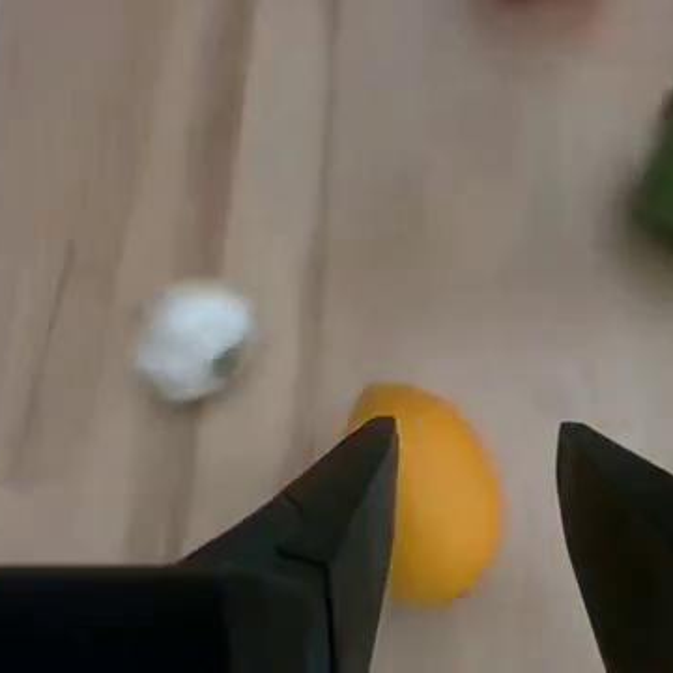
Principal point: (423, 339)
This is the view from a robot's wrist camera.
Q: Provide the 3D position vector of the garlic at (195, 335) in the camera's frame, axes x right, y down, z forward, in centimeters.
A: -8.6, -0.1, 22.5
